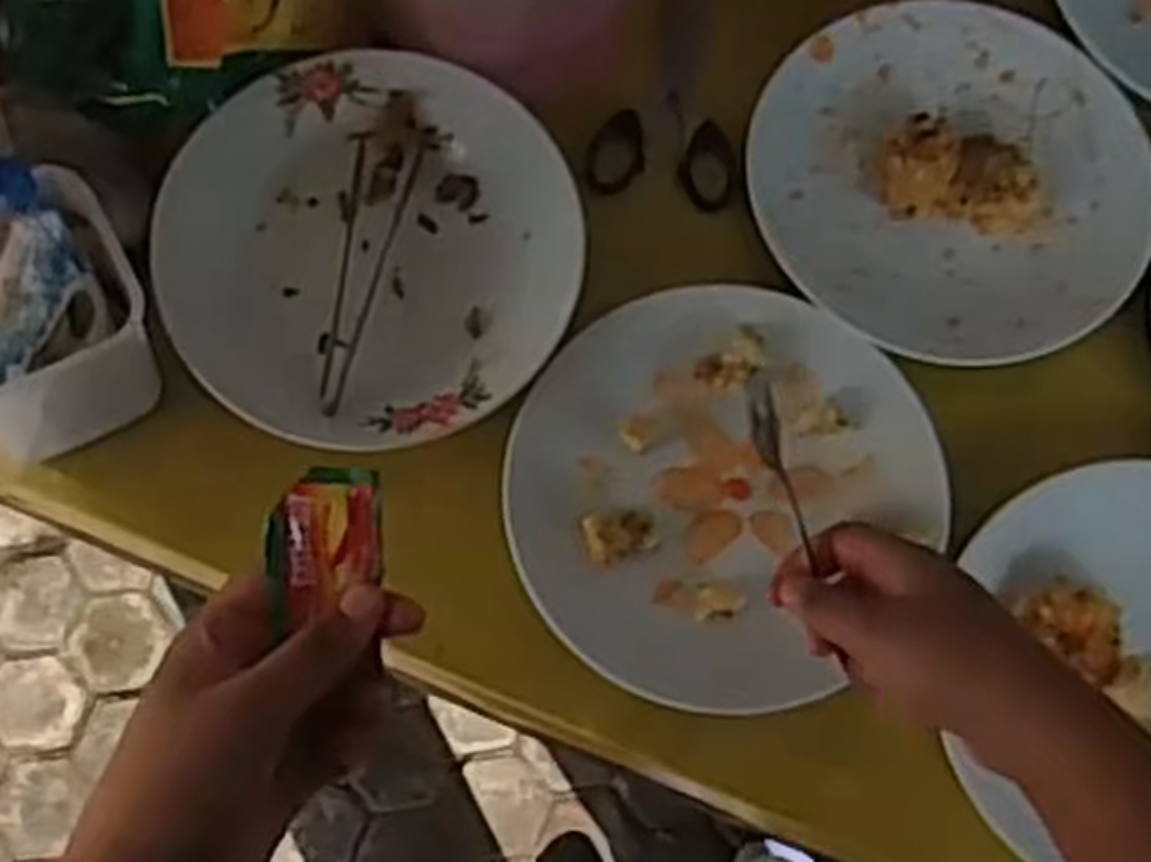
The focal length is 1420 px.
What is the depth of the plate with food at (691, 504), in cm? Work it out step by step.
Opposite edges: (501, 502), (950, 502)
True size ~ 21.4 cm
Size in pixels = 950 - 501 = 449 px
Depth = focal length * true size / size in pixels = 1420 * 21.4 / 449 = 67.7 cm
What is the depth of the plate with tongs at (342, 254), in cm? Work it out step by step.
Opposite edges: (148, 252), (586, 252)
True size ~ 21.6 cm
Size in pixels = 586 - 148 = 438 px
Depth = focal length * true size / size in pixels = 1420 * 21.6 / 438 = 70.0 cm
